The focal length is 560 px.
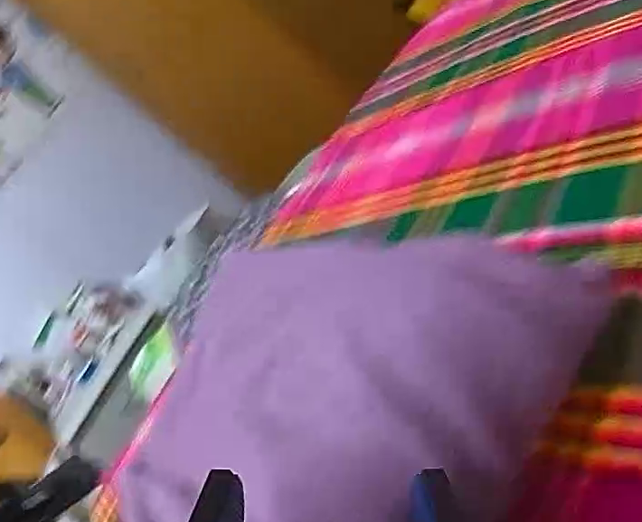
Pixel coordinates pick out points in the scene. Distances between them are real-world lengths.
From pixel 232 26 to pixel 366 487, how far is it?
1316 millimetres

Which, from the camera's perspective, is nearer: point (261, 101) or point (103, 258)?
point (261, 101)

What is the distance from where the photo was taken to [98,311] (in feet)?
4.993

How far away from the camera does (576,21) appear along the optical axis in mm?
352

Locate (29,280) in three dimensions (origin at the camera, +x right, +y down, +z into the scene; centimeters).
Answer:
(-93.6, 3.9, 162.0)

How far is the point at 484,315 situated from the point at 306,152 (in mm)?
1433

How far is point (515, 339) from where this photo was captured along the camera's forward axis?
0.151m

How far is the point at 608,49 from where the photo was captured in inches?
11.57

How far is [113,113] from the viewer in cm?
183.6

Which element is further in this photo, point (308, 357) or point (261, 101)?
point (261, 101)

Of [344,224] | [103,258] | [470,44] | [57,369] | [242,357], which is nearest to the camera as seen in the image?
[242,357]

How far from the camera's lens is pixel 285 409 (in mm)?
188

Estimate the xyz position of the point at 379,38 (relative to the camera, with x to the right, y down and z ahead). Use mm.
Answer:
(152, -602, 1413)

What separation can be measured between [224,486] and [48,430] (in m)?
1.632

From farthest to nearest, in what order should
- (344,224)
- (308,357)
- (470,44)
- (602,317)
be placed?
(470,44) → (344,224) → (308,357) → (602,317)

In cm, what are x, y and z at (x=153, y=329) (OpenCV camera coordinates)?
(-42.0, 16.5, 134.4)

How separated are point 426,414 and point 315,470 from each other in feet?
0.126

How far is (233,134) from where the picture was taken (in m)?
1.586

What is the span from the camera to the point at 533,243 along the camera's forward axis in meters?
0.231

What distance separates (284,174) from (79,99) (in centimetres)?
80.7

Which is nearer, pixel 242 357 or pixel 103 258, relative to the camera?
pixel 242 357

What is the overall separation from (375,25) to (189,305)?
39.46 inches

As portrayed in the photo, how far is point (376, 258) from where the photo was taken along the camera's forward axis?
0.200 meters
